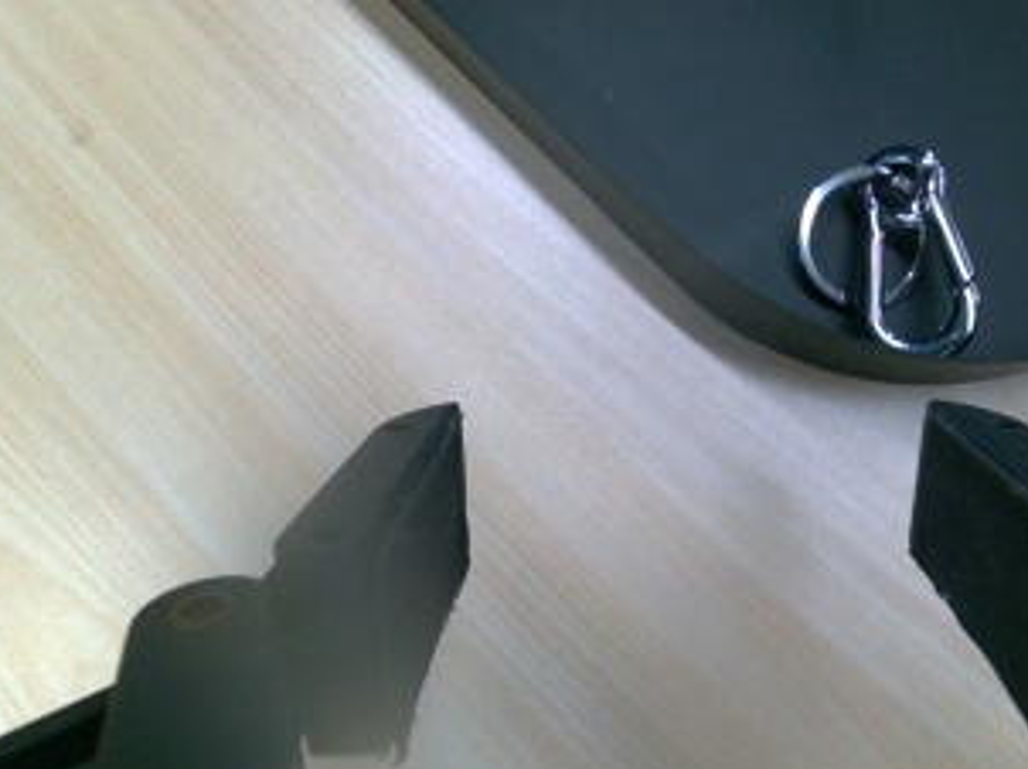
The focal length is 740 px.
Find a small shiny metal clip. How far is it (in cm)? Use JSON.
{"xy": [900, 182], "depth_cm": 15.8}
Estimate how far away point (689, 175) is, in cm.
16.8
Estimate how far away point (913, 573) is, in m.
0.155
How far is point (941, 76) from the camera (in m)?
0.168
